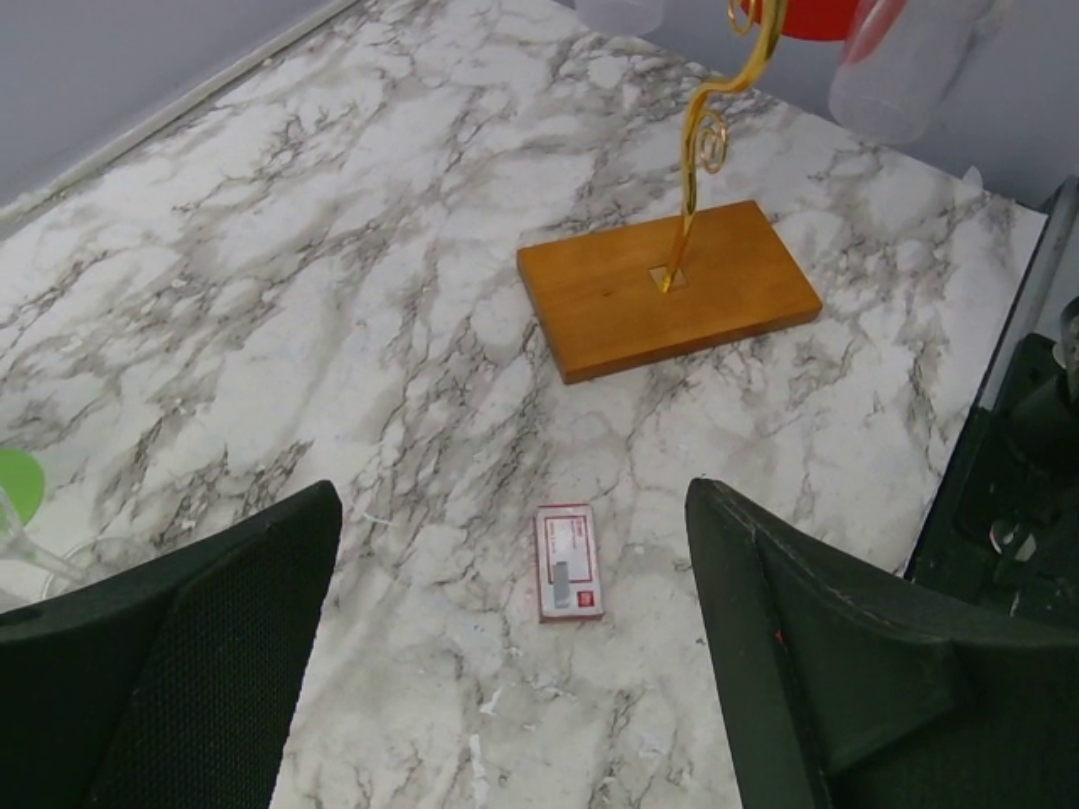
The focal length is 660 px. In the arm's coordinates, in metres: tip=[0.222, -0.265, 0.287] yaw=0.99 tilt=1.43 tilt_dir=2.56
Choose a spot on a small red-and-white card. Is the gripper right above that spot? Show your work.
Small red-and-white card: at (567, 563)
Going straight down, the gripper lands at: (515, 691)
Gap right in the image ≈ 0.030 m
Gap up in the image ≈ 0.070 m
Image right, in the arm's axes = (cos(yaw), sin(yaw)) = (cos(0.99), sin(0.99)) = (0.549, 0.836)
Image up, in the arm's axes = (-sin(yaw), cos(yaw)) = (-0.836, 0.549)
Move = gap right × image right + gap up × image up = 0.030 × (0.549, 0.836) + 0.070 × (-0.836, 0.549) = (-0.042, 0.064) m
Target = tip + move = (0.222, -0.265) + (-0.042, 0.064) = (0.180, -0.201) m
Distance to move = √((-0.042)² + 0.064²) = 0.077 m
Lined up (within 0.02 m)? 0.077 ≥ 0.02, so no
